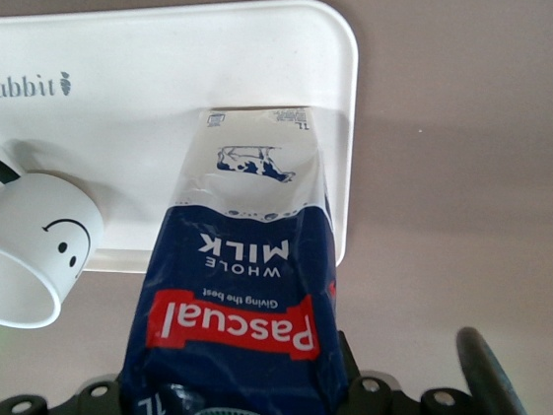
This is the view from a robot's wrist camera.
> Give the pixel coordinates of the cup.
[23, 254]
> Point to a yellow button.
Not found
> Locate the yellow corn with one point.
No yellow corn visible
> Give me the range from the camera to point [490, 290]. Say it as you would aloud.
Thirteen inches
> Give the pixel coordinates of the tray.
[150, 87]
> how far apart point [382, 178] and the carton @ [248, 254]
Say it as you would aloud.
Seven inches
